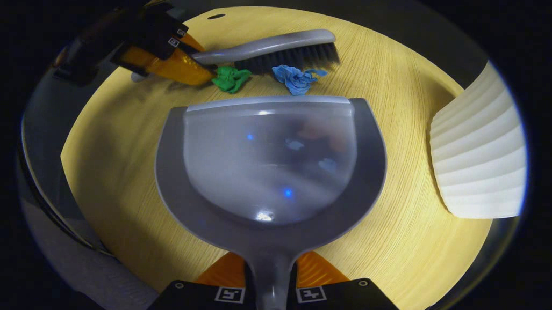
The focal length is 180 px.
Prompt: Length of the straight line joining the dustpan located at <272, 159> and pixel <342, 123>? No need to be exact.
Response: 9 centimeters

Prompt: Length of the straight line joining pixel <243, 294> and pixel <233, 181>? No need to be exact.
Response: 13 centimeters

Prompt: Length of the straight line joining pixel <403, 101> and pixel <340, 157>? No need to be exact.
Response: 21 centimeters

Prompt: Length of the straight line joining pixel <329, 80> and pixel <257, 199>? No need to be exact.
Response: 23 centimeters

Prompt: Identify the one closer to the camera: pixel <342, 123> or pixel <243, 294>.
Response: pixel <243, 294>

